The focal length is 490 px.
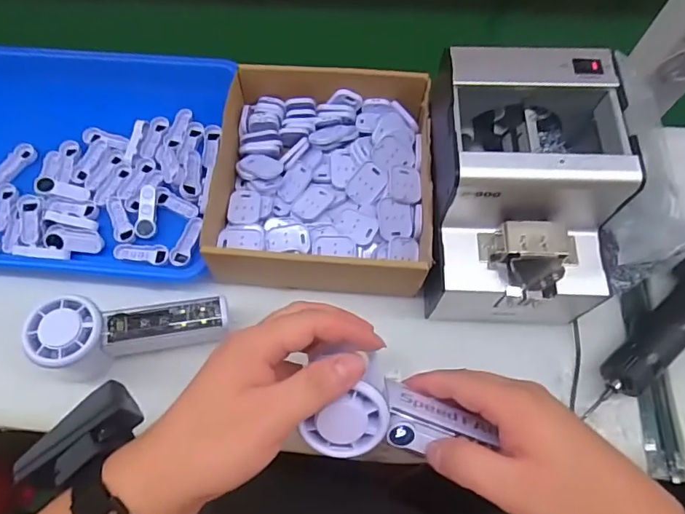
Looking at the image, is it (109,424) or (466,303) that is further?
(466,303)

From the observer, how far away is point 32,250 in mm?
438

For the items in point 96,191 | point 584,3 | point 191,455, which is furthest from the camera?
point 584,3

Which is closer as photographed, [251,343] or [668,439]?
[251,343]

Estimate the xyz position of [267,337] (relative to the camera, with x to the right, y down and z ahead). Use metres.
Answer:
(-0.044, 0.046, 0.281)

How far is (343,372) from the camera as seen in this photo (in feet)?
0.905

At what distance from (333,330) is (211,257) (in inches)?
6.22

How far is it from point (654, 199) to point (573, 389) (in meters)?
0.162

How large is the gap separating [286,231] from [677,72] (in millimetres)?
345

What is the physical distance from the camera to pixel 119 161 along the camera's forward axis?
49.1 cm

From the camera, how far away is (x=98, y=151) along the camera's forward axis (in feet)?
1.605

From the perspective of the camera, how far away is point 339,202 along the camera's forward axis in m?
0.461

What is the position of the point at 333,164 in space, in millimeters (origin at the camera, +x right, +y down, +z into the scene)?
(-9, -88, 466)

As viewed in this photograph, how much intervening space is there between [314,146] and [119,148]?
7.99 inches

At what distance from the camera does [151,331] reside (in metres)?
0.389

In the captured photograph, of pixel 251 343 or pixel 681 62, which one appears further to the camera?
pixel 681 62

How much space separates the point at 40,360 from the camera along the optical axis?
35.4 centimetres

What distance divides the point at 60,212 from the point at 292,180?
0.224 meters

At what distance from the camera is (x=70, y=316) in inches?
14.68

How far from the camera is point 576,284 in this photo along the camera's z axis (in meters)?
0.392

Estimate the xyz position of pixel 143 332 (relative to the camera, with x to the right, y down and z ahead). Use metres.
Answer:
(-0.161, 0.061, 0.389)

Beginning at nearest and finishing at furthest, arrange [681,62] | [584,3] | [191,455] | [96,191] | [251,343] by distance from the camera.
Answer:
[191,455] → [251,343] → [681,62] → [96,191] → [584,3]

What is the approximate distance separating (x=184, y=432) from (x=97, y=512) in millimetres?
61
